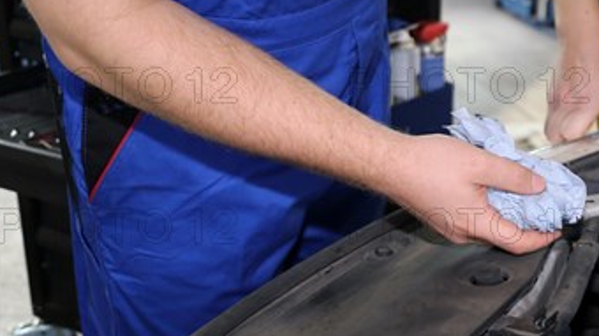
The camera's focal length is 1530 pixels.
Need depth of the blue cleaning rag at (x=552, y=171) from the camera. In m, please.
The camera is 1.541 metres from the blue cleaning rag at (x=552, y=171).
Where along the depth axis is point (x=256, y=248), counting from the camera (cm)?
171.1 centimetres from the camera.
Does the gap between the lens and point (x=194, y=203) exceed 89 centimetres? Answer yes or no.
Yes
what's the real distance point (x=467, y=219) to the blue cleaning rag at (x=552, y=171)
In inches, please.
They're about 4.7 inches apart.
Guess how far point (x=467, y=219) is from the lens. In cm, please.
That's 146.8 centimetres.
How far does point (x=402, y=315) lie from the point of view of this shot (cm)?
Close to 145.6 centimetres.
